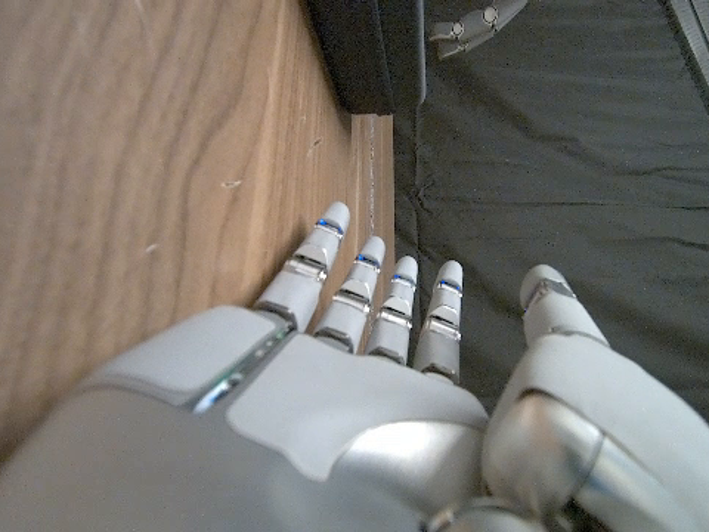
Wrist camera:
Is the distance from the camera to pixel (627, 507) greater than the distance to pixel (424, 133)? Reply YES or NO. NO
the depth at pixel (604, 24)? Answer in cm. Around 84.6 cm
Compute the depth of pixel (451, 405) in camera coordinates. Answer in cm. Around 6.6 cm
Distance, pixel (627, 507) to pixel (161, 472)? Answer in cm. Around 6.9 cm
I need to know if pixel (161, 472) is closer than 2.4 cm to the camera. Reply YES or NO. NO
